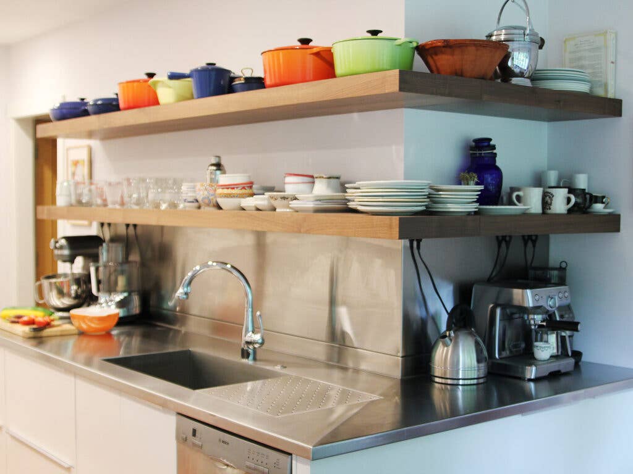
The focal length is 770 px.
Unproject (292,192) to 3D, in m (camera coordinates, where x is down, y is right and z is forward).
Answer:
(-0.14, -0.08, 2.47)

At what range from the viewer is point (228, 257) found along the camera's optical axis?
3189 millimetres

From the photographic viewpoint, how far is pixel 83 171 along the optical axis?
4.16 metres

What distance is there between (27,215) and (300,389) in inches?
142

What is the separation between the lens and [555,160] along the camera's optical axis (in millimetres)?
2770

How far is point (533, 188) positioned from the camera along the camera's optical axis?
2465 mm

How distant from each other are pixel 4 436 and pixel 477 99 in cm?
238

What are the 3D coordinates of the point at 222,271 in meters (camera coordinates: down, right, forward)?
(0.14, -0.40, 3.21)

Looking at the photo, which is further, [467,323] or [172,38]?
[172,38]

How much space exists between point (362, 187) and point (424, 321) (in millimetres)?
583

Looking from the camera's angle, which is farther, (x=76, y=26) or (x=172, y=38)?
(x=76, y=26)

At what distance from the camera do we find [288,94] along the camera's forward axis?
2.32 m

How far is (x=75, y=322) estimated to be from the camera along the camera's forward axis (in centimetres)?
324

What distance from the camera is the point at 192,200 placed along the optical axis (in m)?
2.92

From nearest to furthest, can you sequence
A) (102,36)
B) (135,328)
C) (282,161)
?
(282,161) < (135,328) < (102,36)

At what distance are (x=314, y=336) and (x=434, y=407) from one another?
0.77 metres

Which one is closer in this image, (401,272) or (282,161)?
(401,272)

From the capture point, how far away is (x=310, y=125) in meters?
2.73

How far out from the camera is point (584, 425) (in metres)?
2.42

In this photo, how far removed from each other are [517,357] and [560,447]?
305 mm

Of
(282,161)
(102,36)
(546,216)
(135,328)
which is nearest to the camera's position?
(546,216)

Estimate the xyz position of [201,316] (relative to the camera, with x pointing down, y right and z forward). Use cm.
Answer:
(35, -50, 335)

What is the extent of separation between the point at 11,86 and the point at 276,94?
11.7 feet
